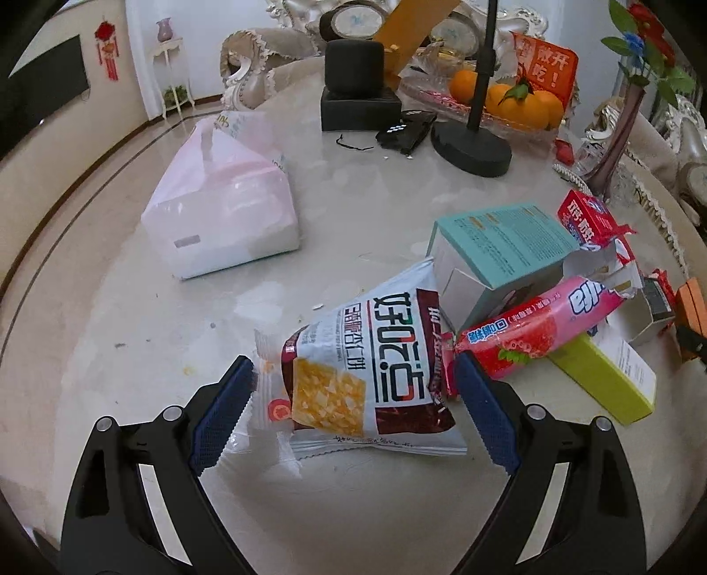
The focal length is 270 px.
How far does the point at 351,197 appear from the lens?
0.682 ft

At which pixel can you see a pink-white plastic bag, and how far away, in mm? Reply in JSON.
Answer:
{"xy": [225, 212], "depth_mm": 133}

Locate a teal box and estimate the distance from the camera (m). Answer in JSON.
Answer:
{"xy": [504, 247], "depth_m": 0.110}

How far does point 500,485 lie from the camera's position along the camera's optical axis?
88 mm

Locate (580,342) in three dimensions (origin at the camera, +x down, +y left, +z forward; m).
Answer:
(0.029, -0.121, 0.104)

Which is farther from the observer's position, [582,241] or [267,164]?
[582,241]

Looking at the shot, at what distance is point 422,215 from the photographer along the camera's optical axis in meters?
0.197

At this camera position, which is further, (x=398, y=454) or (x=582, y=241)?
(x=582, y=241)

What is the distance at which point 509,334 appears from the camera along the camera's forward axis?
0.101m

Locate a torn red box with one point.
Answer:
(592, 220)

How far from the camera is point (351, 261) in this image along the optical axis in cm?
16.8

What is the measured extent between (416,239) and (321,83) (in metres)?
0.548

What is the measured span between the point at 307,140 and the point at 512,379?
301 mm

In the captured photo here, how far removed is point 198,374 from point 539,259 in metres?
0.179

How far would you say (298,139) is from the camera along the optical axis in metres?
0.280

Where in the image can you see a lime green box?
[606,376]

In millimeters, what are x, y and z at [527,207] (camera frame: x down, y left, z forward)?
(-47, -105, 134)

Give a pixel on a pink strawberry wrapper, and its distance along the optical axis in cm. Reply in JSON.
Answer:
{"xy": [538, 327], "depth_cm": 9.7}

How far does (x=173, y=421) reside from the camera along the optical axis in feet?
0.200

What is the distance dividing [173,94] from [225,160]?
3.310m

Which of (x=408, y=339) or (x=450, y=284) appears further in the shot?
(x=450, y=284)

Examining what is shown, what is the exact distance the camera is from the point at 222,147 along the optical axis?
126mm
